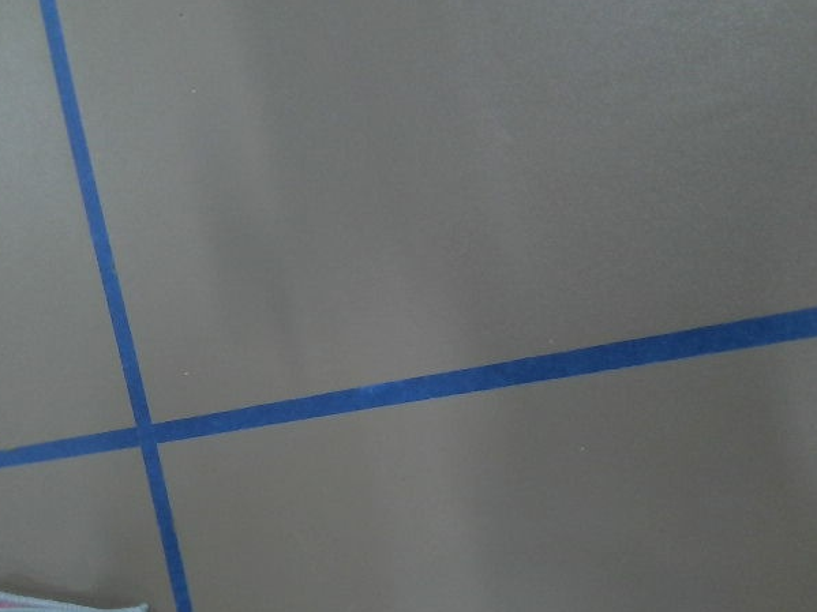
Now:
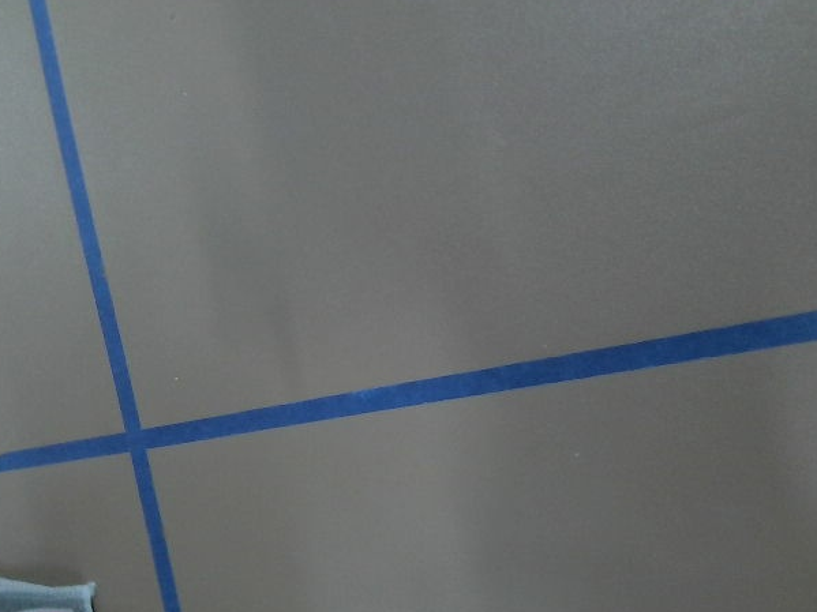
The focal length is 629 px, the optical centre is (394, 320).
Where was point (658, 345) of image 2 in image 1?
[663, 340]
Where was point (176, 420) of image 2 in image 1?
[186, 415]
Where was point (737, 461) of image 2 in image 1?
[742, 455]
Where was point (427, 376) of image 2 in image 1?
[434, 371]
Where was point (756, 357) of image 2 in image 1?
[761, 352]
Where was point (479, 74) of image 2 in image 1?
[486, 71]
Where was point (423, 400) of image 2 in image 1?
[430, 394]
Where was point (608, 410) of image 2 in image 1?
[614, 405]
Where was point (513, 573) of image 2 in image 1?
[520, 565]
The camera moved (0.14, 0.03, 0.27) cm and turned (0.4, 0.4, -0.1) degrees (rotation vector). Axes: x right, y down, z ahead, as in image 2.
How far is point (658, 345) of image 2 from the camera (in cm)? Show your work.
Same point in image 1: (663, 340)
Lens distortion: small
Corrected for the turn = (663, 340) rotated by (-0.4, -0.4, 0.1) degrees = (658, 345)
Shift in x = 658 - 658 = 0 px, too small to triangulate
Depth by eye: about 23.1 cm
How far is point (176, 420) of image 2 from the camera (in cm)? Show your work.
Same point in image 1: (186, 415)
Lens distortion: small
Corrected for the turn = (186, 415) rotated by (-0.4, -0.4, 0.1) degrees = (181, 419)
Shift in x = 181 - 176 = 5 px, too small to triangulate
Depth by eye: about 30.2 cm
